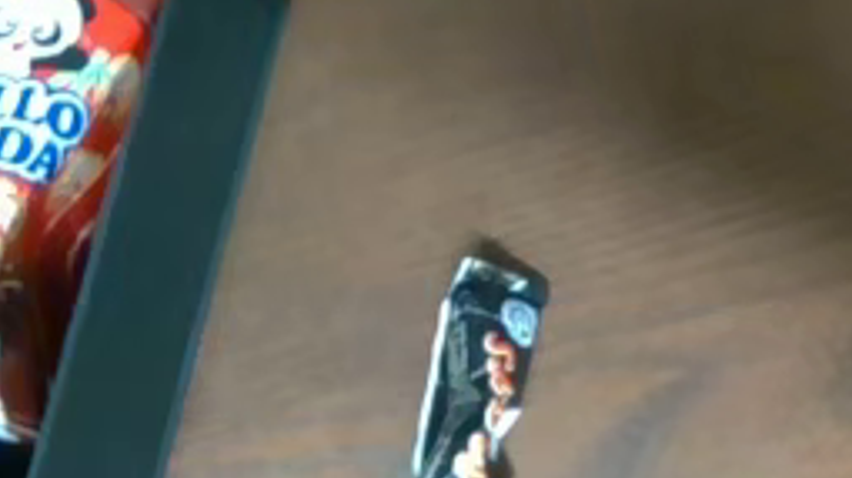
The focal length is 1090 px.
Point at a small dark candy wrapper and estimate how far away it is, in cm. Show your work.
Location: (496, 299)
Endpoints: (430, 386), (518, 402)
Apparent span = √((518 − 430)² + (402 − 386)²) = 89 px
Physical span ≈ 2.8 cm
Distance = focal length × physical span ÷ apparent span = 1090 × 2.8 ÷ 89 = 34.3 cm
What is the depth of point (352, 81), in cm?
37.7
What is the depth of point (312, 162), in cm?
37.2
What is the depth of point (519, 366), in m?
0.341
